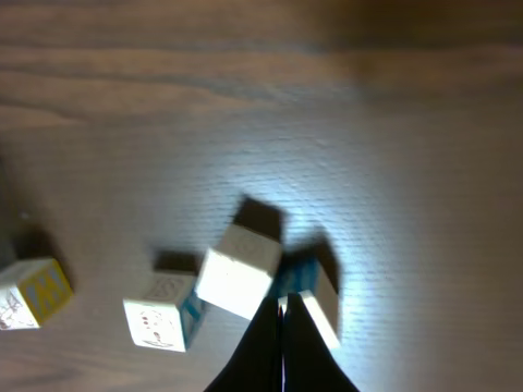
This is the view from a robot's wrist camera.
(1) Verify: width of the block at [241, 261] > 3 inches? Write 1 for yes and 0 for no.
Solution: 0
